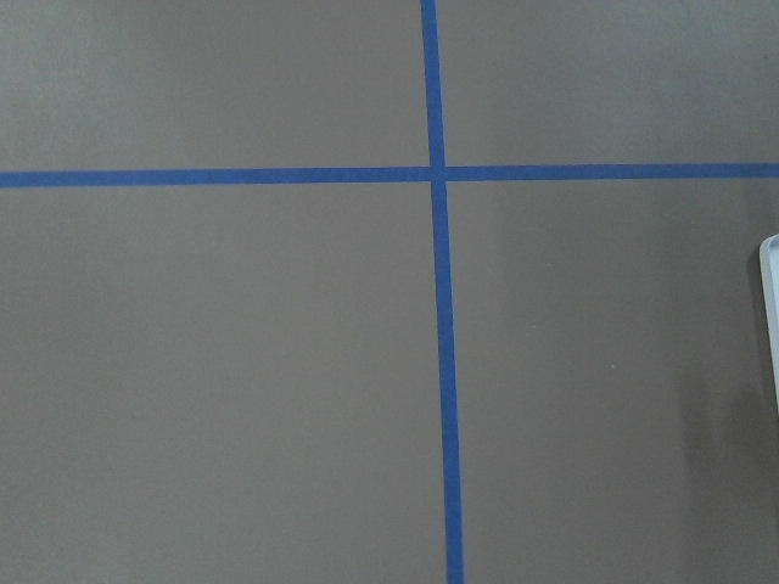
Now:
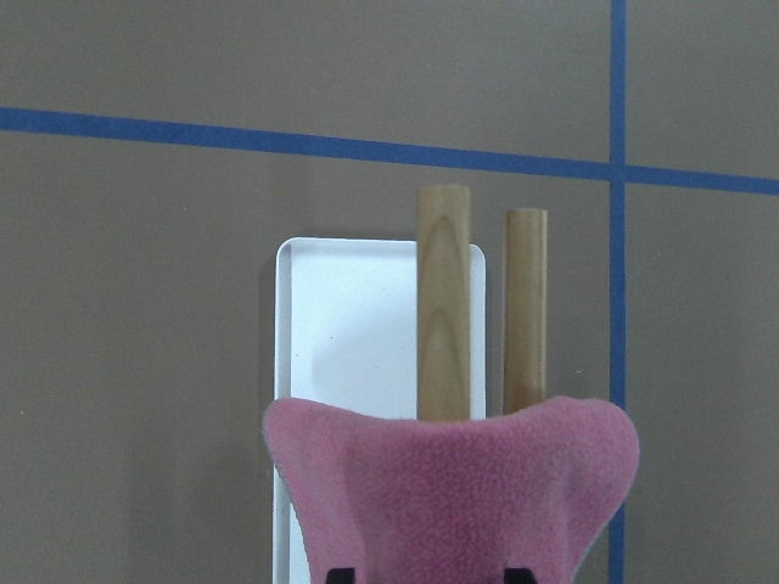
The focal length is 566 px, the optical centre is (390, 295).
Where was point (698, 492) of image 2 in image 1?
out of view
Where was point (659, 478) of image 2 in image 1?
out of view
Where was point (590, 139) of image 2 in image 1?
out of view
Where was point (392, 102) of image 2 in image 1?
out of view
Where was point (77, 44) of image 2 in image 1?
[637, 126]
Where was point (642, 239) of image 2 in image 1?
out of view
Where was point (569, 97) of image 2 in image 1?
out of view
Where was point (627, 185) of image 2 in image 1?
out of view
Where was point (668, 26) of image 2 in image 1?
out of view
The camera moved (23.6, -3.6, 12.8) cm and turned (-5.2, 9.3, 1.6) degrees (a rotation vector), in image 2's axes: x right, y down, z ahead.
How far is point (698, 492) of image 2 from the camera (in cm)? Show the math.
In image 1: out of view, so can't triangulate
Depth by eye ≈ 33.5 cm
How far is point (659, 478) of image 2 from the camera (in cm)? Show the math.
In image 1: out of view, so can't triangulate
Depth by eye ≈ 32.8 cm
